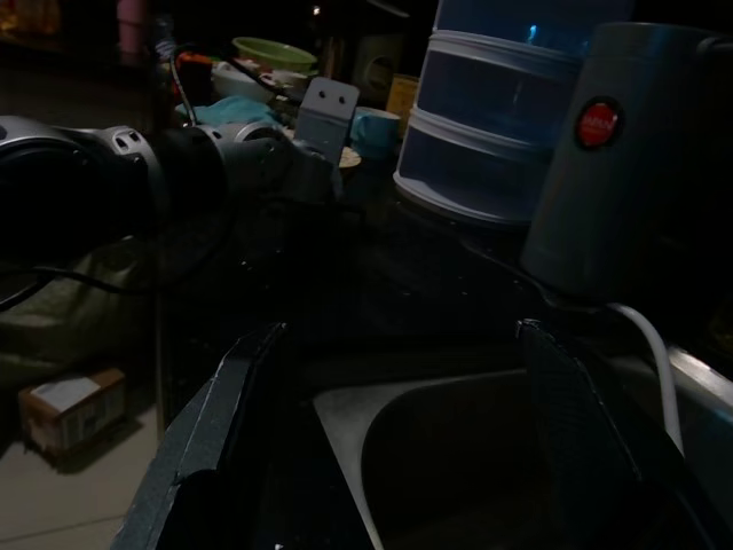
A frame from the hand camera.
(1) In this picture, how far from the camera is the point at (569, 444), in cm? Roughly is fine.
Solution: Around 8 centimeters
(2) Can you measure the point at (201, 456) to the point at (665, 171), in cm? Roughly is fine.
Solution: Around 44 centimeters
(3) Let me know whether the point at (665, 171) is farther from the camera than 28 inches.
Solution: Nope
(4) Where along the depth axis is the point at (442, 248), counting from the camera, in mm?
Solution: Around 498 millimeters
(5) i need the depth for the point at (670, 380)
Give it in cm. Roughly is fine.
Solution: Around 39 centimeters
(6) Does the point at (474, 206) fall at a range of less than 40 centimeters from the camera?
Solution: Nope
